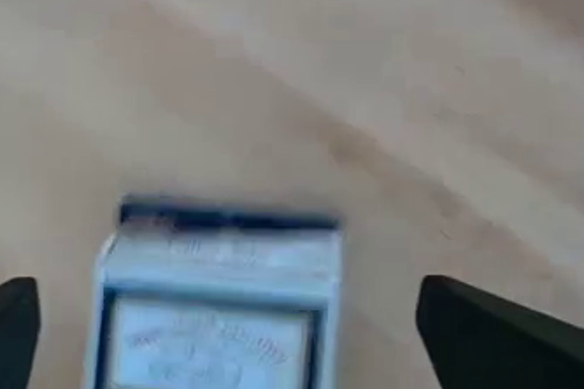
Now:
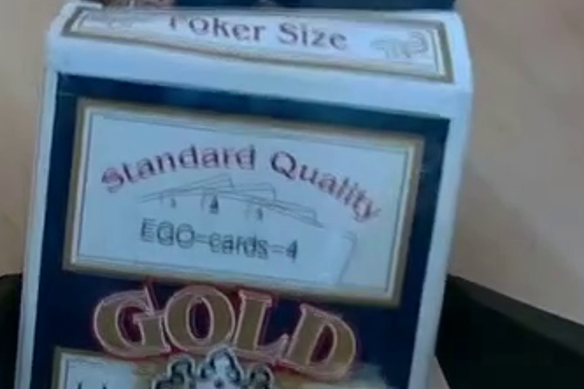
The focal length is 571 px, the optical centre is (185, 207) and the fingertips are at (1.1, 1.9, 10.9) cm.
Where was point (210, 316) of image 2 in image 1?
out of view
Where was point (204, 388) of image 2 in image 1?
out of view
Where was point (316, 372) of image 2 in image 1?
out of view
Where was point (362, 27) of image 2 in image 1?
[279, 244]
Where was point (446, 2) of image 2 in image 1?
[331, 225]
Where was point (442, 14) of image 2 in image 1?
[328, 233]
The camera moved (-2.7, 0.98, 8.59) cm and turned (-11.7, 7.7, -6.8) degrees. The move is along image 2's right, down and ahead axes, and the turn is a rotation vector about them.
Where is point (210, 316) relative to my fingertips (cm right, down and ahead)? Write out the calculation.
Same point in image 1: out of view, so can't triangulate
Depth by eye ≈ 8.9 cm
Right of the camera = (x − centre x) × depth ÷ focal length = (210 − 185) × 8.9 ÷ 571 = 0.4 cm
Down from the camera = (y − centre y) × depth ÷ focal length = (316 − 207) × 8.9 ÷ 571 = 1.7 cm
From the fingertips = (right, down, depth) − fingertips = (0.4, 1.7, 8.9) − (1.1, 1.9, 10.9) = (-0.7, -0.2, -2.0) cm
Between the fingers? yes
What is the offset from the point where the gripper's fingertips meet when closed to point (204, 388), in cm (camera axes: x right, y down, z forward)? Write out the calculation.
Same point in image 1: out of view, so can't triangulate
Depth by eye ≈ 9.0 cm
Right of the camera = (x − centre x) × depth ÷ focal length = (204 − 185) × 9.0 ÷ 571 = 0.3 cm
Down from the camera = (y − centre y) × depth ÷ focal length = (388 − 207) × 9.0 ÷ 571 = 2.9 cm
From the fingertips = (right, down, depth) − fingertips = (0.3, 2.9, 9.0) − (1.1, 1.9, 10.9) = (-0.8, 1.0, -1.9) cm
Between the fingers? yes
